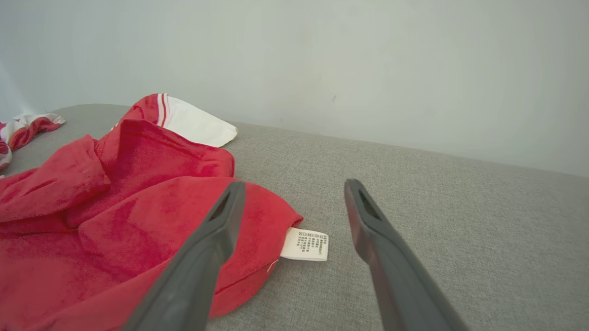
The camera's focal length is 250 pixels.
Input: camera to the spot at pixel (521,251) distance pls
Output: 0.185m
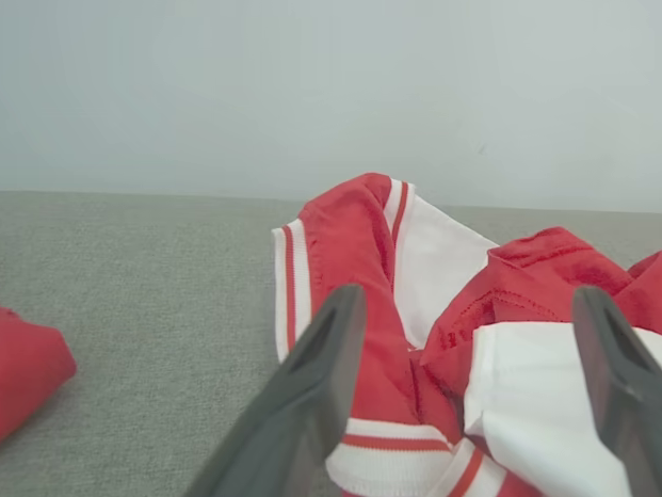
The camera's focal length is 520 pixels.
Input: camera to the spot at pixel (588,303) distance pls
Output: 0.092m
